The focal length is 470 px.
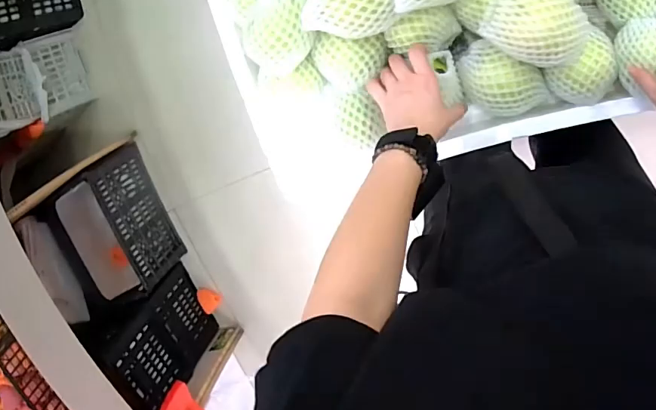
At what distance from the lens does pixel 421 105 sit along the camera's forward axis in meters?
0.470

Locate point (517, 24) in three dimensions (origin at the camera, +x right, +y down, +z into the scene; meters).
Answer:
(0.175, -0.185, 0.410)

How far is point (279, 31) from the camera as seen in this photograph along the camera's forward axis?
1.607 feet

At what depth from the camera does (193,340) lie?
5.202ft

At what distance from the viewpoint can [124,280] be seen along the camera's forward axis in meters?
1.612

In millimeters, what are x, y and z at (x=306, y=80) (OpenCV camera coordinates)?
(-33, -155, 573)

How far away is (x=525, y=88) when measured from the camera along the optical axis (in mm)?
484

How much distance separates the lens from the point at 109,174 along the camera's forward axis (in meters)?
1.374

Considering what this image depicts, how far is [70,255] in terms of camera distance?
1512mm

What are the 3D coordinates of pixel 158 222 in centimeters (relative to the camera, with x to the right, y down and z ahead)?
(-59.4, 4.5, 153.3)

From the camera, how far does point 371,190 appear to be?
40.0 cm

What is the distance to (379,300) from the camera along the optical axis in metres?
0.320
